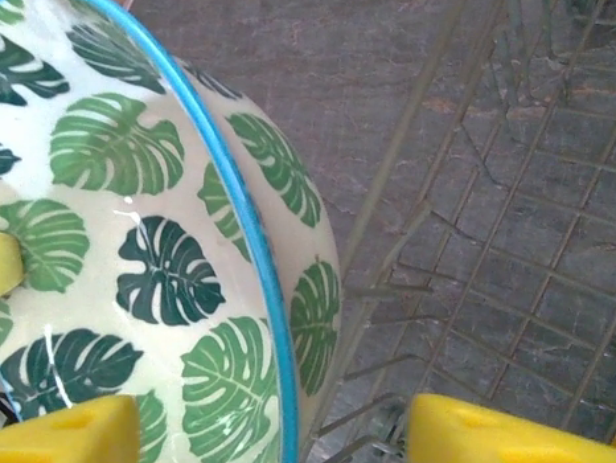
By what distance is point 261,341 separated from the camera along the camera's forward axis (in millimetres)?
131

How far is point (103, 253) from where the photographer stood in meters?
0.152

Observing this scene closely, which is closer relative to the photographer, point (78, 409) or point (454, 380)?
point (78, 409)

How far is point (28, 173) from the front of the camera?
0.140 metres

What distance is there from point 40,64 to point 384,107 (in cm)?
33.7

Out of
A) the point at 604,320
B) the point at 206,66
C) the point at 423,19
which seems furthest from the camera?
the point at 206,66

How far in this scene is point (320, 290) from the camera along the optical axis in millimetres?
89

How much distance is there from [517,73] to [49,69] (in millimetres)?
349

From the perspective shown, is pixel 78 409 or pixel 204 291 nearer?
pixel 78 409

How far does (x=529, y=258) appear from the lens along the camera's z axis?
363 millimetres

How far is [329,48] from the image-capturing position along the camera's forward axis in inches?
17.79

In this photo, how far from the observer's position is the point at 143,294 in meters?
0.153

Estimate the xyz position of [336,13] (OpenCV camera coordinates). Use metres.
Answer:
(0.025, -0.192, 0.454)

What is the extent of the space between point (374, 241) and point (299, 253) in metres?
0.329

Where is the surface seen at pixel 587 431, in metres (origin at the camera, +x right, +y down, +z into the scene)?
(0.174, 0.125, 0.335)

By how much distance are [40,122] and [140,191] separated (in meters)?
0.032

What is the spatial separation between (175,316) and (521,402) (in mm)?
285

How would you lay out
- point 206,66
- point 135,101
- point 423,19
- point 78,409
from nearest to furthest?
point 78,409
point 135,101
point 423,19
point 206,66

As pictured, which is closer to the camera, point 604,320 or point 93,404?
point 93,404

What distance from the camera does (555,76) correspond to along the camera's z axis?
0.372 metres

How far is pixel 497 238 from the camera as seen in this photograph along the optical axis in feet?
1.226

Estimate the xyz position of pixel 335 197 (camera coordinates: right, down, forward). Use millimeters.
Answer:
(22, -28, 430)

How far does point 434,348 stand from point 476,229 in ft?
0.297
